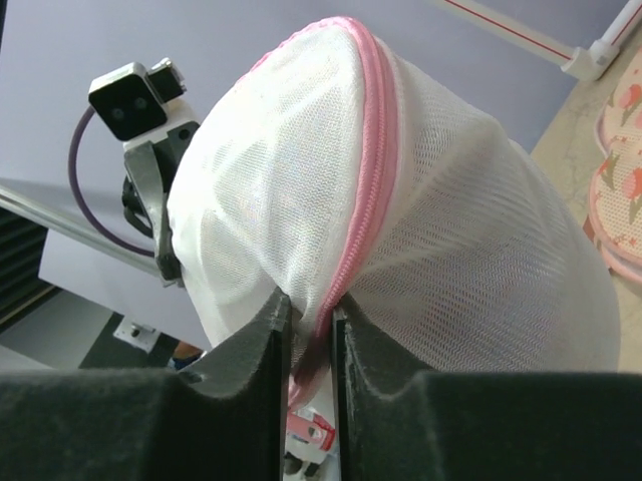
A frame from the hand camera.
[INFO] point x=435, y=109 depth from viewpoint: 6 inches
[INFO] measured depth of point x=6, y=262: 115 inches
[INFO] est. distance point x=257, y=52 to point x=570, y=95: 19 inches
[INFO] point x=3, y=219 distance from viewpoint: 107 inches
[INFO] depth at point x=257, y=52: 29 inches
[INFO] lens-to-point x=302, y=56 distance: 6 inches
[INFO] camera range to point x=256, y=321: 4 inches
